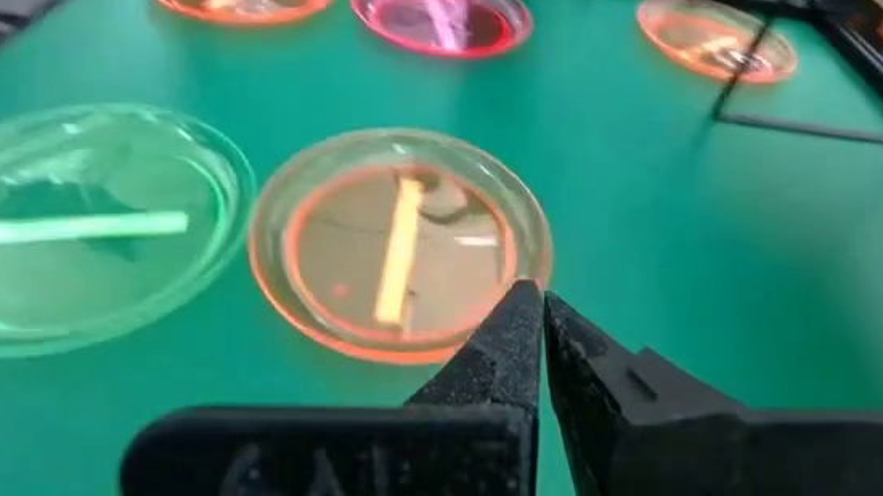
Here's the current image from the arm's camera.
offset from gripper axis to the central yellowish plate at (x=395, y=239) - 0.058 meters to the left, 0.059 meters down
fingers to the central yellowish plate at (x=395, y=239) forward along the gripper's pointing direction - 0.164 meters
